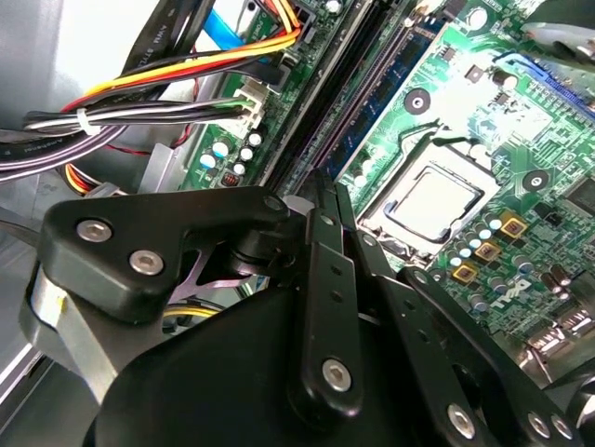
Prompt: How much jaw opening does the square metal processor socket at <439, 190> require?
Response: ~6.0 centimetres.

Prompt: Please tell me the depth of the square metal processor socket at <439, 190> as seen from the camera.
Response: ~18.6 centimetres.

